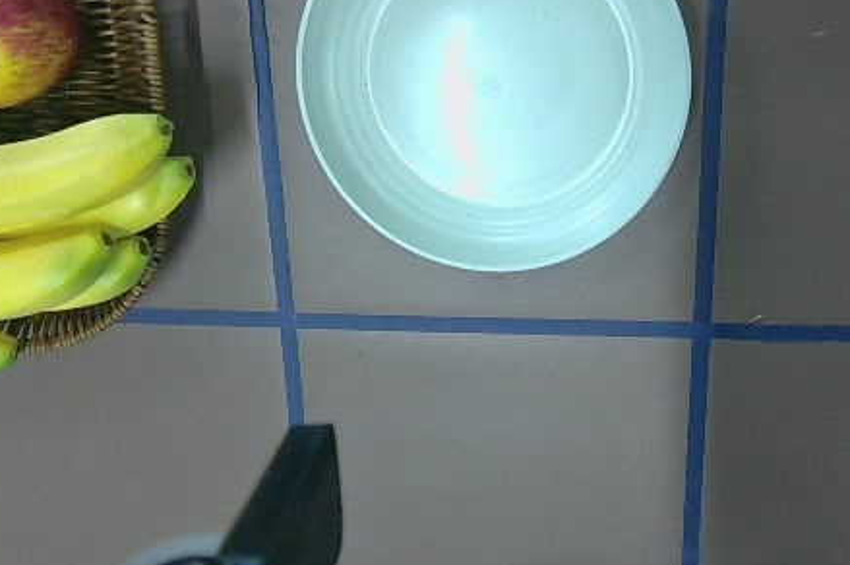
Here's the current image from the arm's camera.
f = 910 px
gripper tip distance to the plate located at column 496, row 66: 13.1in
